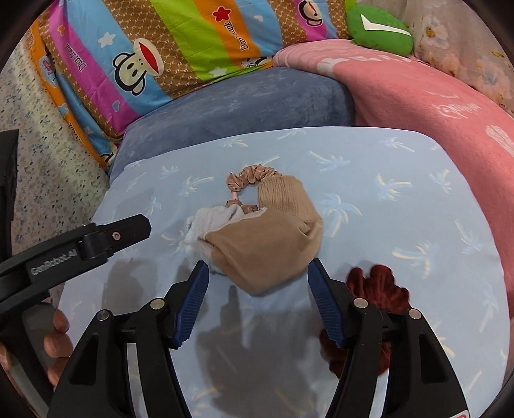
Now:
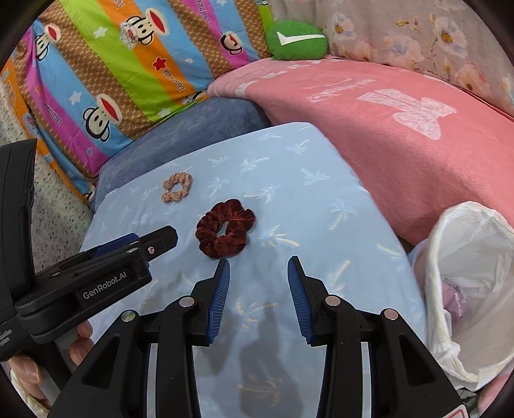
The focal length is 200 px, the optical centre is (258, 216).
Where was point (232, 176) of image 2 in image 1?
[363, 201]
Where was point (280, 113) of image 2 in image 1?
[386, 109]
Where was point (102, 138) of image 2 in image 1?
[134, 91]
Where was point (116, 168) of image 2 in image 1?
[147, 130]
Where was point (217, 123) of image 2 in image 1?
[294, 97]
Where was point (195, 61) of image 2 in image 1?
[266, 21]
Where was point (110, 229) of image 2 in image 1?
hidden
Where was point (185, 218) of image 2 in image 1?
hidden
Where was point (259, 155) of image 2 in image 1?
[396, 174]
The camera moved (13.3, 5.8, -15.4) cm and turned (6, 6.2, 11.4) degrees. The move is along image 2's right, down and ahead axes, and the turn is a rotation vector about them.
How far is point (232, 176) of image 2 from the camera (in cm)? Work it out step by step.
Same point in image 1: (363, 201)
Lens distortion: too large to triangulate
Depth by eye ~ 35.3 cm
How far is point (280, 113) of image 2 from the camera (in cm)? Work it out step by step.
Same point in image 1: (386, 109)
Lens distortion: too large to triangulate
Depth by eye ~ 54.0 cm
